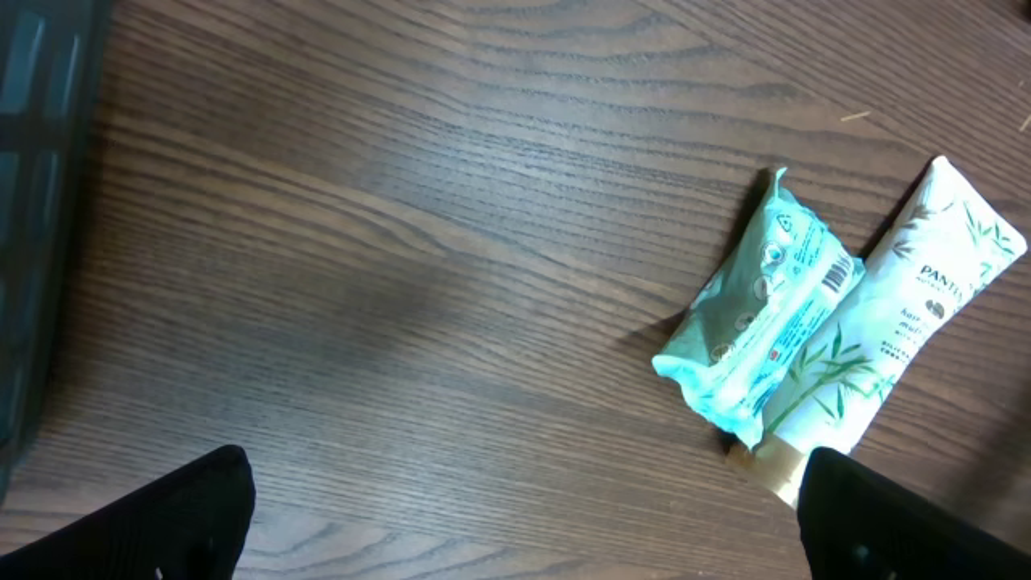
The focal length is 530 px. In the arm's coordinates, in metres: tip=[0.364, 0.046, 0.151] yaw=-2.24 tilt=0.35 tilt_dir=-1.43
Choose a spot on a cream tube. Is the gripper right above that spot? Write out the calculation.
Cream tube: pixel (951, 247)
Going straight down, the gripper lands at: (433, 294)
Gap right in the image ≈ 0.284 m
Gap up in the image ≈ 0.020 m
Image right, in the arm's axes = (cos(yaw), sin(yaw)) = (cos(-2.24), sin(-2.24)) = (-0.620, -0.784)
Image up, in the arm's axes = (-sin(yaw), cos(yaw)) = (0.784, -0.620)
Move = gap right · image right + gap up · image up = 0.284 · (-0.620, -0.784) + 0.020 · (0.784, -0.620) = (-0.160, -0.235) m
New position = tip + move = (0.364, 0.046) + (-0.160, -0.235) = (0.204, -0.189) m
Length of the move = √((-0.160)² + (-0.235)²) = 0.284 m
Lined up (within 0.02 m)? 0.284 ≥ 0.02, so no
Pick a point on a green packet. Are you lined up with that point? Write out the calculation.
Green packet: pixel (775, 290)
Going straight down, the gripper lands at: (433, 294)
Gap right in the image ≈ 0.167 m
Gap up in the image ≈ 0.000 m
Image right, in the arm's axes = (cos(yaw), sin(yaw)) = (cos(-2.24), sin(-2.24)) = (-0.620, -0.784)
Image up, in the arm's axes = (-sin(yaw), cos(yaw)) = (0.784, -0.620)
Move = gap right · image right + gap up · image up = 0.167 · (-0.620, -0.784) + 0.000 · (0.784, -0.620) = (-0.104, -0.131) m
New position = tip + move = (0.364, 0.046) + (-0.104, -0.131) = (0.260, -0.085) m
Length of the move = √((-0.104)² + (-0.131)²) = 0.167 m
Lined up (within 0.02 m)? 0.167 ≥ 0.02, so no
